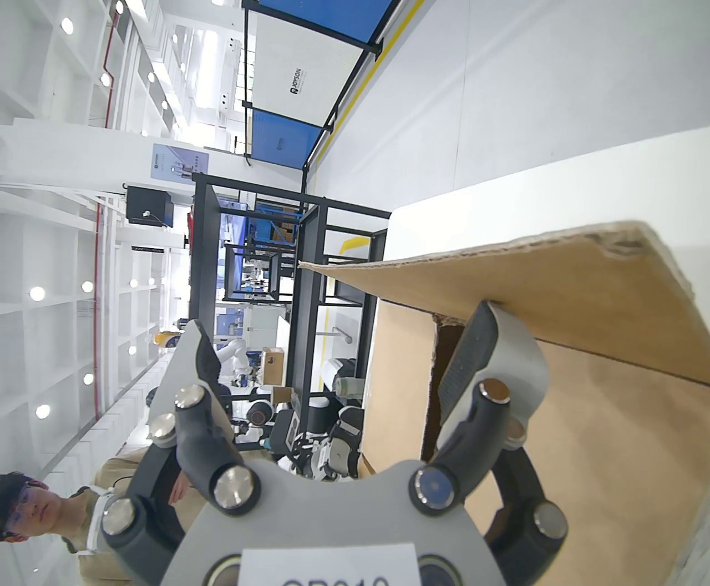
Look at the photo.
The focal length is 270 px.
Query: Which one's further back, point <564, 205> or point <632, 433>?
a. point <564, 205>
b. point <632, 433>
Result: a
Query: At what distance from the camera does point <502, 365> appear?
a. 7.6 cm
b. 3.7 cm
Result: a
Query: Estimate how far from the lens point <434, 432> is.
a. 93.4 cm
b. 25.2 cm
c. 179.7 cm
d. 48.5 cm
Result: b
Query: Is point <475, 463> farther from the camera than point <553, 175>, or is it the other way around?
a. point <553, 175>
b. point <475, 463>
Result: a
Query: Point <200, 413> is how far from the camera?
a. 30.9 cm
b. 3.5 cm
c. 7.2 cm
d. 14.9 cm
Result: c
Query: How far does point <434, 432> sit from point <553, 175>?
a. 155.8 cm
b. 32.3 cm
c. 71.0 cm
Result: b
